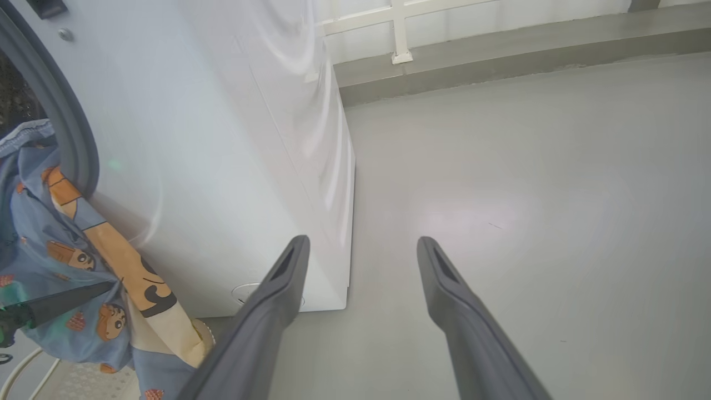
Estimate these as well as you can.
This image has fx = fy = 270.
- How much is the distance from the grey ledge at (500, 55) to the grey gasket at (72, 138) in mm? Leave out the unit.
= 1022
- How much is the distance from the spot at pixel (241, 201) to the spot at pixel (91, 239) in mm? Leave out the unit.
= 175
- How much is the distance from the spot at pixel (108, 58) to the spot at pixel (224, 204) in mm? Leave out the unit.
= 139
